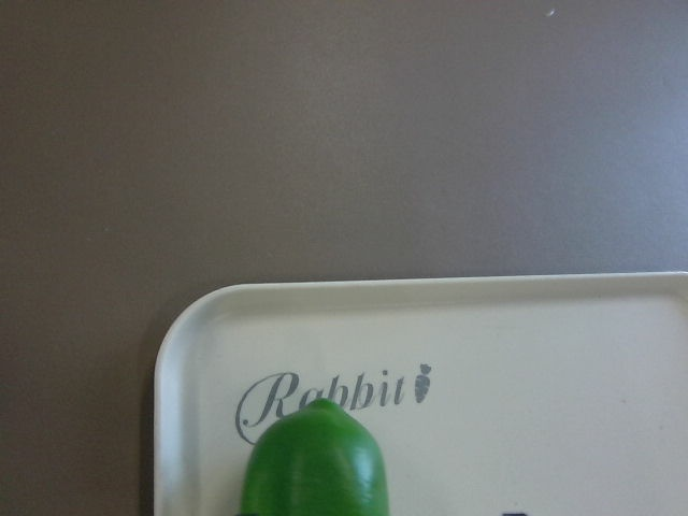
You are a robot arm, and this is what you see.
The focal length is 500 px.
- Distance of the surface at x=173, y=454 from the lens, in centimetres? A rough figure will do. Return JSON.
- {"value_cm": 18}
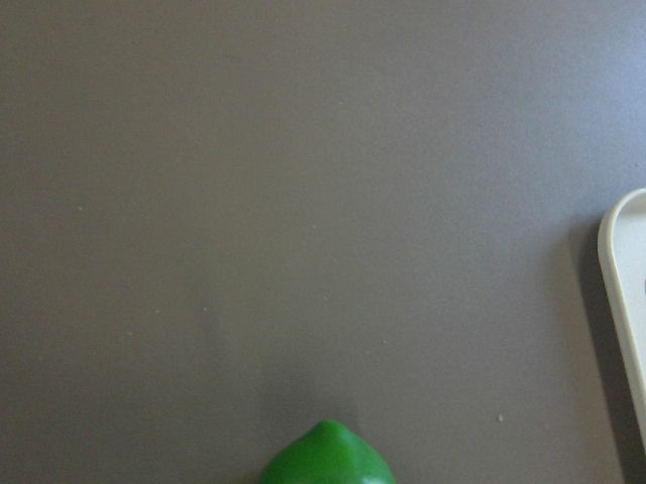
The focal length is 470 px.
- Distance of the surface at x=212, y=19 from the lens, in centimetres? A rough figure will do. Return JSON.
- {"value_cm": 22}
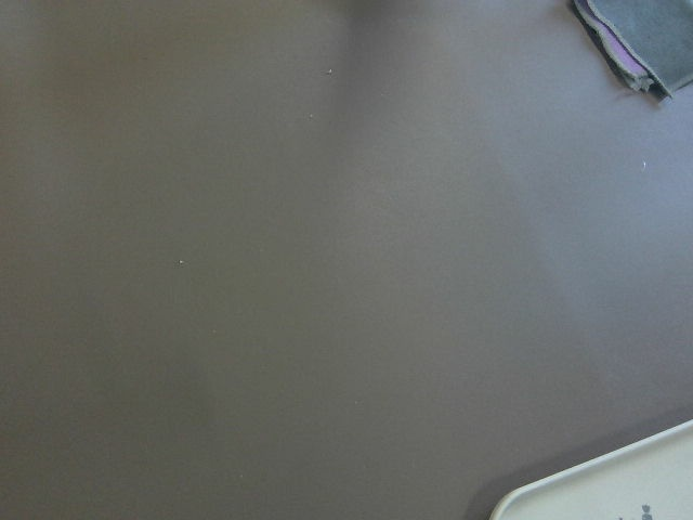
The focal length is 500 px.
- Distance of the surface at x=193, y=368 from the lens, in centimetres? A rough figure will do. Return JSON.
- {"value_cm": 29}
